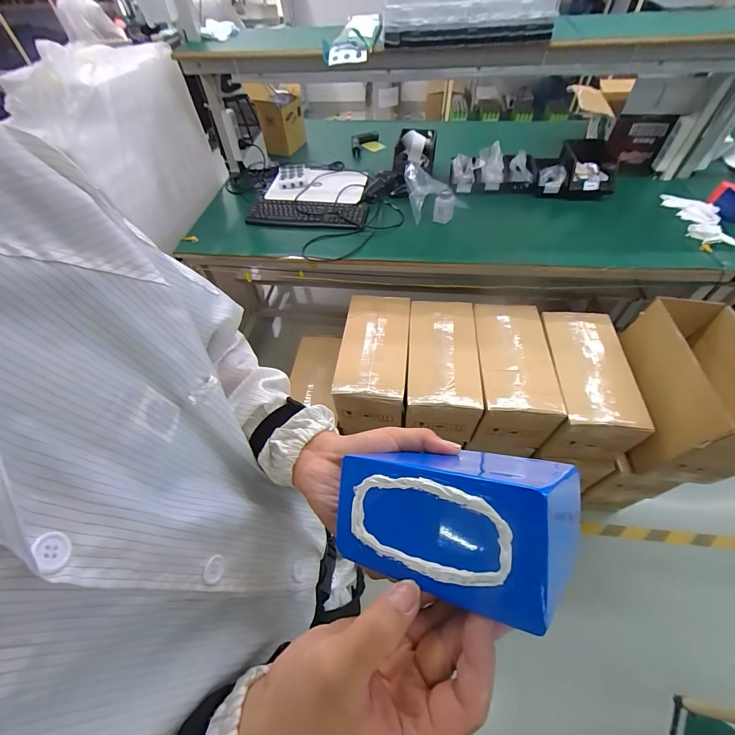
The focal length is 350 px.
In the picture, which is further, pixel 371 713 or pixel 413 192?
pixel 413 192

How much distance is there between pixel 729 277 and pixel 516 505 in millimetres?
1319

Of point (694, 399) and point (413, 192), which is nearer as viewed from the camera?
point (694, 399)

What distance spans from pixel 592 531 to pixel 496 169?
54.48 inches

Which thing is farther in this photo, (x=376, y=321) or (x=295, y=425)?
(x=376, y=321)

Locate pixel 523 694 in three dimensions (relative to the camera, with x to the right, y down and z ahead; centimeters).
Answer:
(51.1, 107.2, 113.2)

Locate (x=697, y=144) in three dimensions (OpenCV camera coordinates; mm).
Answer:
(1143, -773, 1196)

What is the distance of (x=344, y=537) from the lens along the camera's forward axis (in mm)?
253

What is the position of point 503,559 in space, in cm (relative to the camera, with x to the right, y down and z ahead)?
(7.3, 10.3, 18.5)

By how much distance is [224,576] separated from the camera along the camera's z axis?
278mm

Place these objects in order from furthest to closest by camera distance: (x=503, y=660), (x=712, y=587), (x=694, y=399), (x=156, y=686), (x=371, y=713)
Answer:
(x=503, y=660) → (x=712, y=587) → (x=694, y=399) → (x=156, y=686) → (x=371, y=713)

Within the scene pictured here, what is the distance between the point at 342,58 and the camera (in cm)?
101.5

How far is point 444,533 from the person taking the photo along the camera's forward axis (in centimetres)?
20.9

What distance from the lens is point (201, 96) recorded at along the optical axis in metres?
1.322

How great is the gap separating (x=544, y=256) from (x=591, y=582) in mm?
1166

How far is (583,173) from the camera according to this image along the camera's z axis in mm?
1282

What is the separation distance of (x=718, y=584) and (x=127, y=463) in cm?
161.1

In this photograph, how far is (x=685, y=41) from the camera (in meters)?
0.928

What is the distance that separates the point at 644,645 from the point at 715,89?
1.762m

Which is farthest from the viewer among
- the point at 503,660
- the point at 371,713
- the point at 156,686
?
the point at 503,660

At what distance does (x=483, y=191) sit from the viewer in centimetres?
136.9

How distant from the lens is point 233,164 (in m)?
1.490

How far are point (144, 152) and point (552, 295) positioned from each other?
5.576 feet
